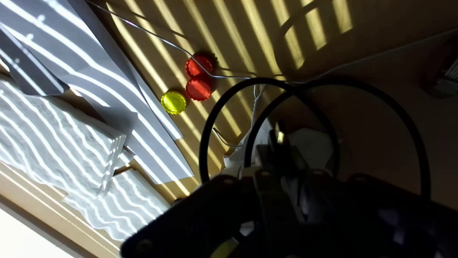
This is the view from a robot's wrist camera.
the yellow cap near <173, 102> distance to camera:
330 millimeters.
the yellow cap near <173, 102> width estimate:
31 millimeters.
